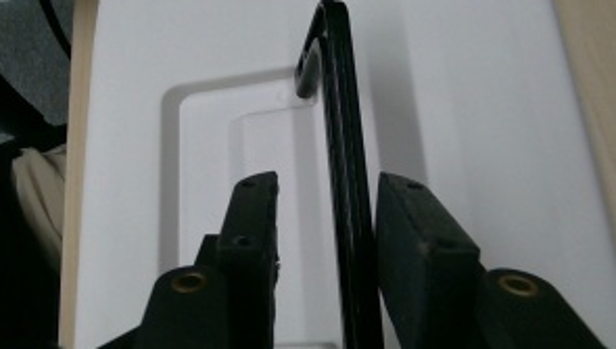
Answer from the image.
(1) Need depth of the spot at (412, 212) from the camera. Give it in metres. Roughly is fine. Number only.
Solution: 0.08
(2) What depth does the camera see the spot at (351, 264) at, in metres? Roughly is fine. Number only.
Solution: 0.09
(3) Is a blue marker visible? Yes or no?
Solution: No.
